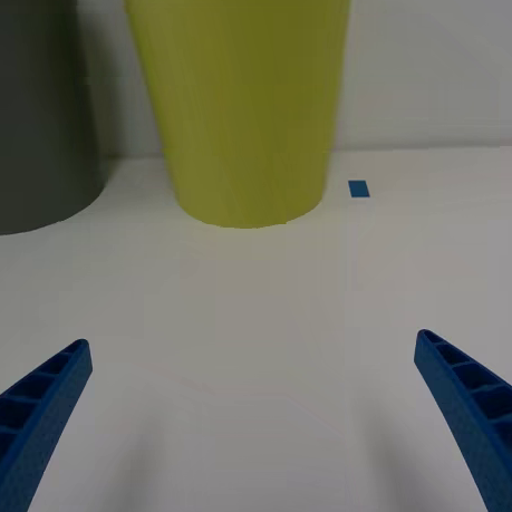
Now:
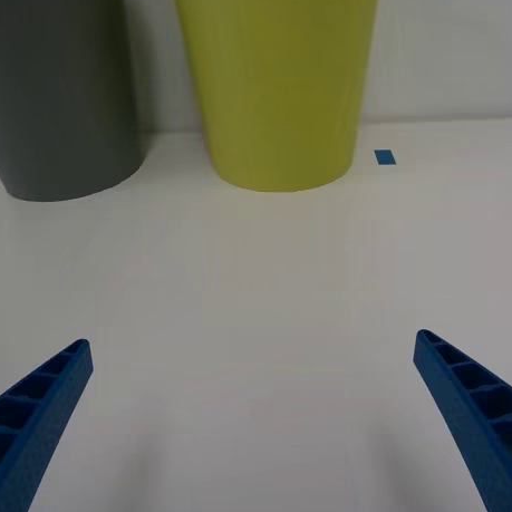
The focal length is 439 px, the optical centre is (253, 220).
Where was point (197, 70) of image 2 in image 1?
[157, 97]
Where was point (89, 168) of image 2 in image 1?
[40, 201]
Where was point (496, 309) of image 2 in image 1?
hidden
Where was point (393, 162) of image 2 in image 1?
[367, 194]
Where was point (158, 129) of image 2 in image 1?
[122, 155]
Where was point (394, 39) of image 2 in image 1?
[367, 65]
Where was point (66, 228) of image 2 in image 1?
[10, 268]
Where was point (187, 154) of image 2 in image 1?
[151, 182]
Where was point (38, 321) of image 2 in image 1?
out of view
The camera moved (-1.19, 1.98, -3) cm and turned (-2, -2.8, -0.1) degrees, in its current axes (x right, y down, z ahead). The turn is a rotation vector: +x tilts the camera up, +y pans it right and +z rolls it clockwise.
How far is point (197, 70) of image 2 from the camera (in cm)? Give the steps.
Same point in image 1: (157, 97)
Lens distortion: small
Corrected for the turn = (157, 97) rotated by (2, 2.8, 0.1) degrees = (179, 81)
Disparity in x = 179 - 197 = -18 px
Pixels from centre = 179 - 253 = -74 px
Depth = (focal length * move right - pixels from centre * move ahead) / disparity = (439 * (-1.19) - (-74) * (-3)) / (-18) = (-522.41 - 222) / (-18) = -744.41 / (-18) = 41.4 cm
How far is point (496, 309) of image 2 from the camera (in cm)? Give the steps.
Same point in image 1: hidden, so can't triangulate
Depth: about 28.6 cm
